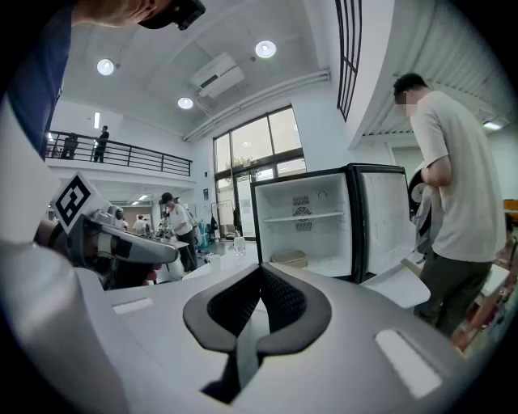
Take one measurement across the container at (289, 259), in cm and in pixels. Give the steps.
Physical span ≈ 17.9 cm
Edges: (269, 259), (307, 259)
Apparent span = 307 - 269 = 38 px
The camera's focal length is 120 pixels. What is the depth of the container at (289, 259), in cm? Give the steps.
Depth = focal length × physical span / apparent span = 120 × 17.9 / 38 = 56.5 cm
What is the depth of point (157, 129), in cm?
338.7
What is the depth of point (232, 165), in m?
4.53
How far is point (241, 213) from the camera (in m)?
4.36
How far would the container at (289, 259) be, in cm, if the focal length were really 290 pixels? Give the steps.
Depth = focal length × physical span / apparent span = 290 × 17.9 / 38 = 136.6 cm
